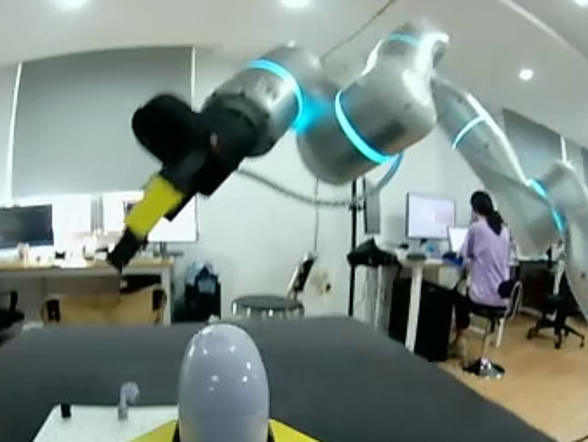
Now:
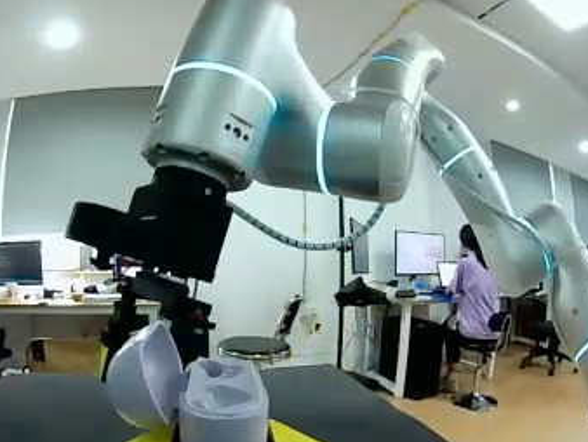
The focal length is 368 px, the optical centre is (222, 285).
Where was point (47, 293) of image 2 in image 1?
[59, 254]
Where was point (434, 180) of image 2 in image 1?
[445, 149]
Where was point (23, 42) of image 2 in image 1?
[31, 6]
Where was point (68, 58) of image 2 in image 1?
[77, 19]
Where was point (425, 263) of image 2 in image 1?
[435, 228]
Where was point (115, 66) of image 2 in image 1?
[125, 28]
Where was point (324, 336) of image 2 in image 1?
[335, 297]
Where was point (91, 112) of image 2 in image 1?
[100, 73]
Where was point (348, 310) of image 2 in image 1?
[360, 271]
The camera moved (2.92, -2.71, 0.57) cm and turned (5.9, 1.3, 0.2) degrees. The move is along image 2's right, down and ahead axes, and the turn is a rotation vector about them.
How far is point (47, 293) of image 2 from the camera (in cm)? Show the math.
In image 1: (59, 254)
Lens distortion: too large to triangulate
Depth ≈ 238.8 cm
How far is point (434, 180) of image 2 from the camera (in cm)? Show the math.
In image 1: (445, 149)
Lens distortion: too large to triangulate
Depth ≈ 292.6 cm
